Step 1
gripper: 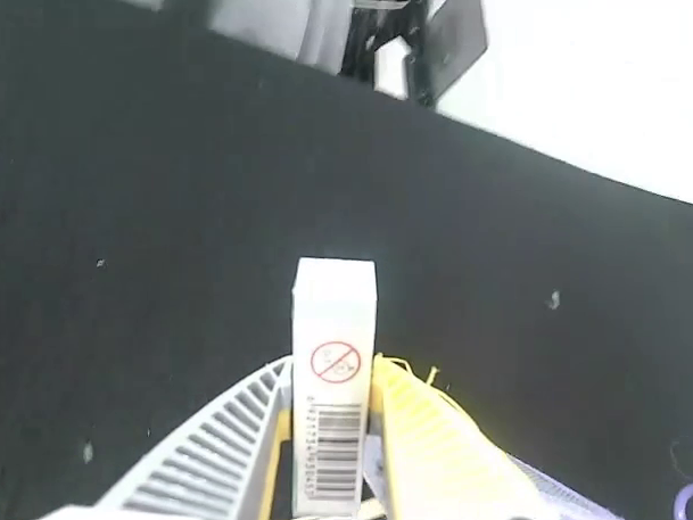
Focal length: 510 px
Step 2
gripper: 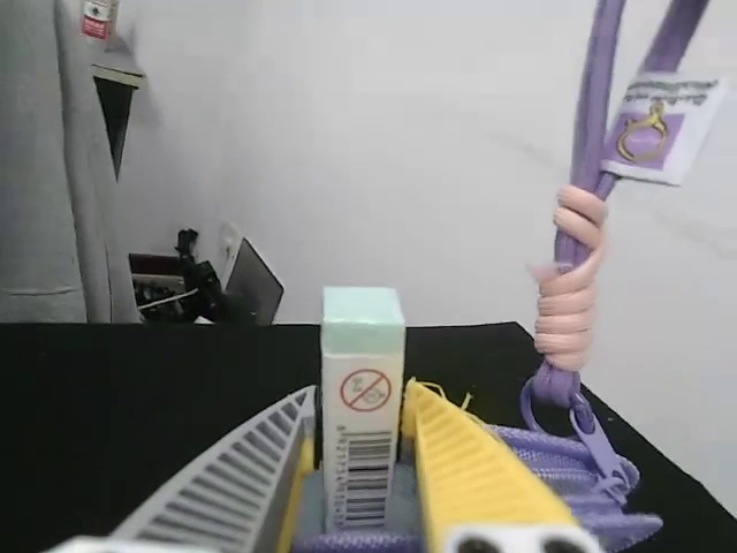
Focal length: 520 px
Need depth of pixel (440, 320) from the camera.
That's 101.8 centimetres.

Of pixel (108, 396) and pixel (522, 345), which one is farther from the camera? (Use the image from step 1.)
It would be pixel (522, 345).

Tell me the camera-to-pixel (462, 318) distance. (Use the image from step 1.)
The depth is 45.1 centimetres.

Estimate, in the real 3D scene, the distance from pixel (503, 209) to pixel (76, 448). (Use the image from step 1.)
About 42.9 centimetres apart.

